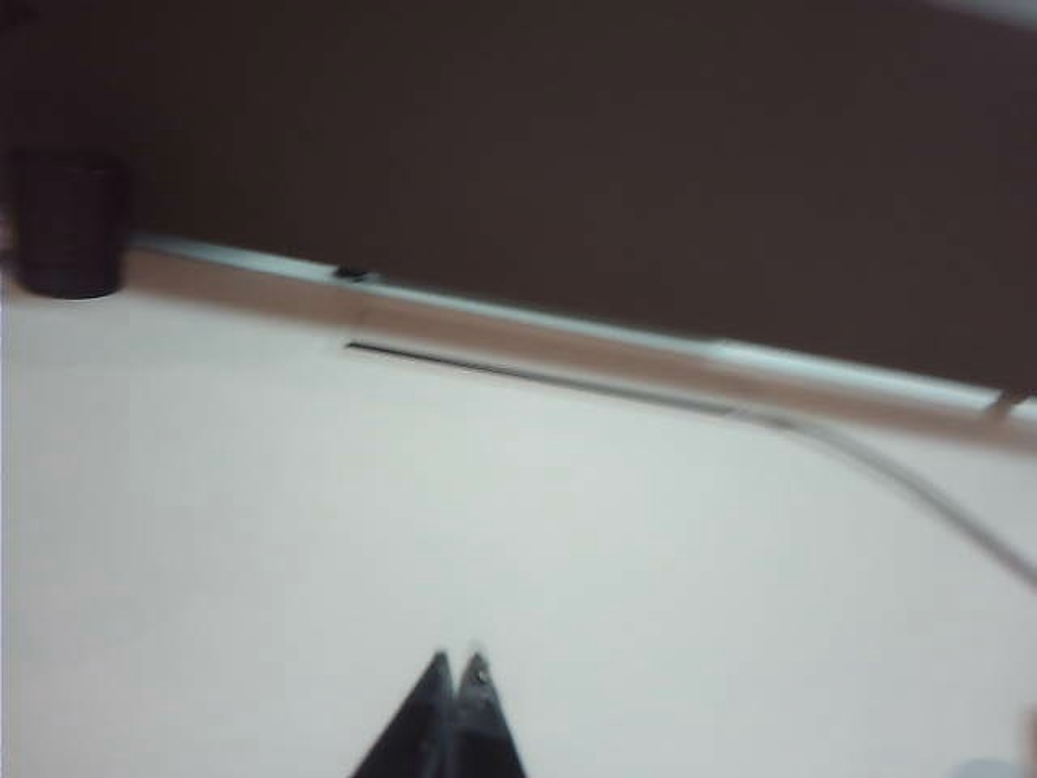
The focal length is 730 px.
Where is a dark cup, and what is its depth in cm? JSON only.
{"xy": [70, 201], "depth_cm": 52.1}
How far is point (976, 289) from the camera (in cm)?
66.6
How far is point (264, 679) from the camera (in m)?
0.272
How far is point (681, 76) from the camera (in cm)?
57.7
